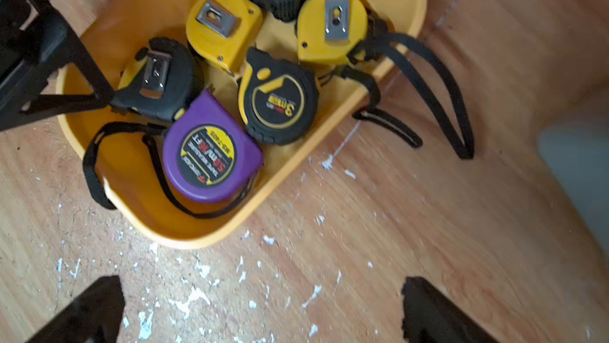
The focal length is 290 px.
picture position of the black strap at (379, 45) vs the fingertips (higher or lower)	higher
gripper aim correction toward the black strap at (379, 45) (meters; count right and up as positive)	(+0.072, +0.049)
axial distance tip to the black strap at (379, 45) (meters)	0.130
